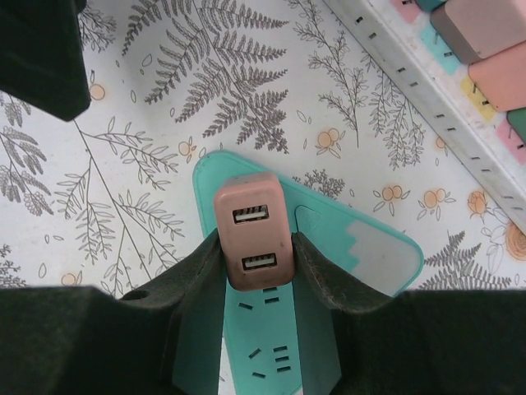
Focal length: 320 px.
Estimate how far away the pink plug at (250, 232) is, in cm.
11.4
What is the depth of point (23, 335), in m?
0.03
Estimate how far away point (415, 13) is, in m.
0.20
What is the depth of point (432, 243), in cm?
24.2
